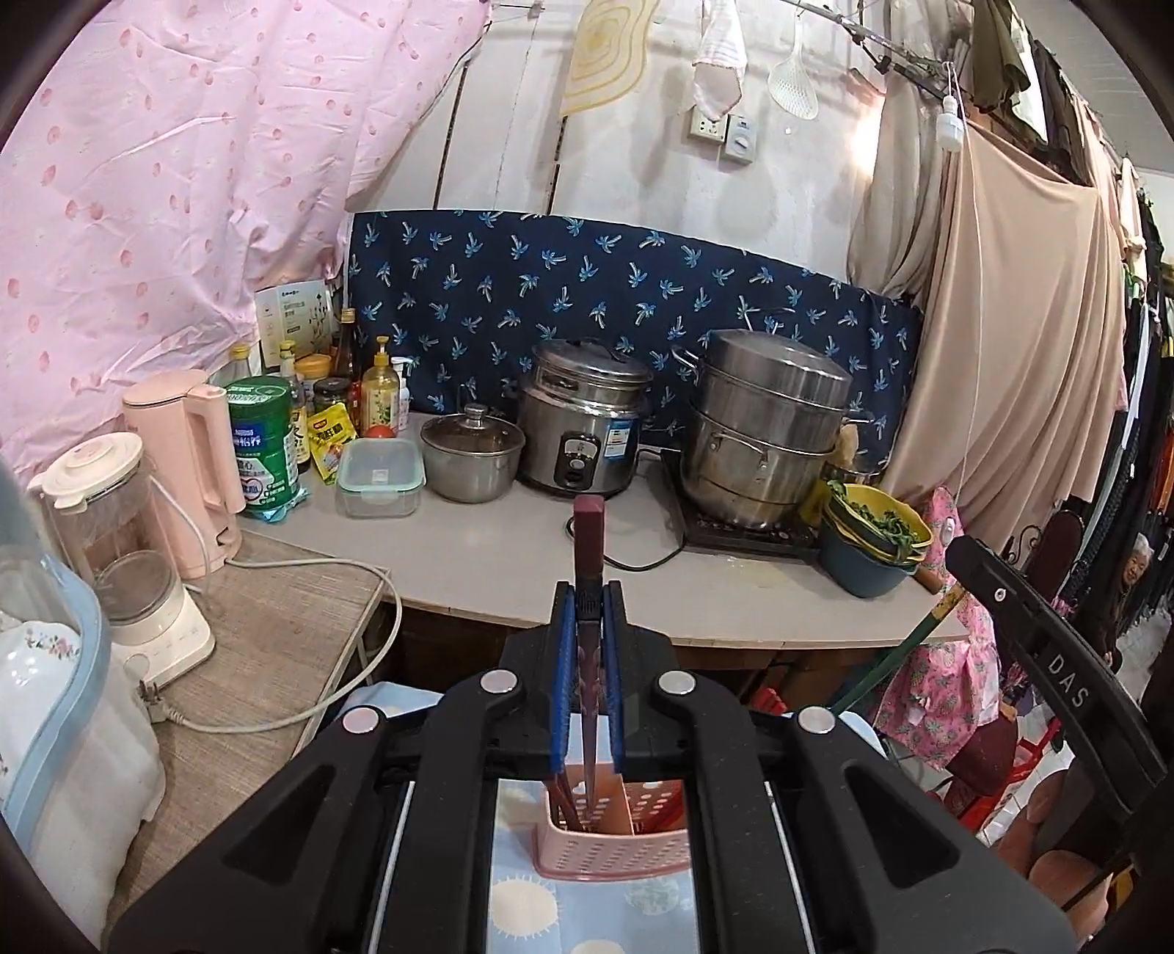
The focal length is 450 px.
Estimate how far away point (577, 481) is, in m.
0.818
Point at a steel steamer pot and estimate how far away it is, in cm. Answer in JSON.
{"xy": [768, 412], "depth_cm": 67.5}
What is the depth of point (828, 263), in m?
1.006
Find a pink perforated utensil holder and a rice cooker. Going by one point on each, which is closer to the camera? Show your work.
Pink perforated utensil holder: pixel (613, 853), depth ~ 25.2 cm
Rice cooker: pixel (585, 402), depth ~ 76.9 cm
Comparison: 25.2 < 76.9
Closer: pink perforated utensil holder
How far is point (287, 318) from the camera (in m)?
0.739
